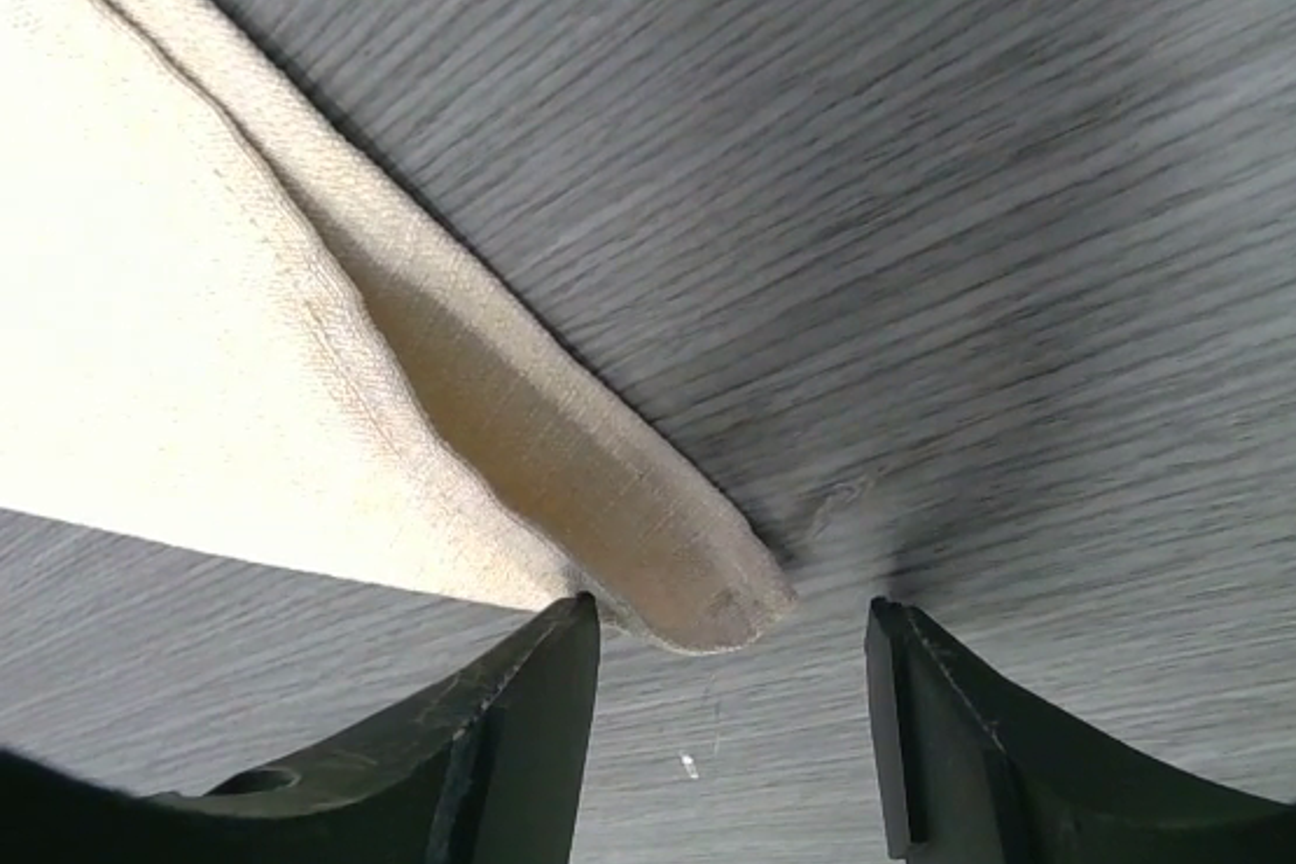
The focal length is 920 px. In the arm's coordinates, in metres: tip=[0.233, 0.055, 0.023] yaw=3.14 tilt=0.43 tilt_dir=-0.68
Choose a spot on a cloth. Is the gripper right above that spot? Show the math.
Cloth: pixel (262, 365)
Where the gripper would land: (751, 592)
Error right in the picture ≈ -0.090 m
Error up in the picture ≈ 0.030 m
Picture right, in the arm's axes = (cos(yaw), sin(yaw)) = (cos(3.14), sin(3.14)) = (-1.000, 0.002)
Picture up, in the arm's axes = (-sin(yaw), cos(yaw)) = (-0.002, -1.000)
Move = error right * picture right + error up * picture up = -0.090 * (-1.000, 0.002) + 0.030 * (-0.002, -1.000) = (0.090, -0.030) m
Target = tip + move = (0.233, 0.055) + (0.090, -0.030) = (0.323, 0.025) m
Distance to move = sqrt(0.090^2 + (-0.030)^2) = 0.095 m
Lined up (within 0.02 m)? 0.095 >= 0.02, so no
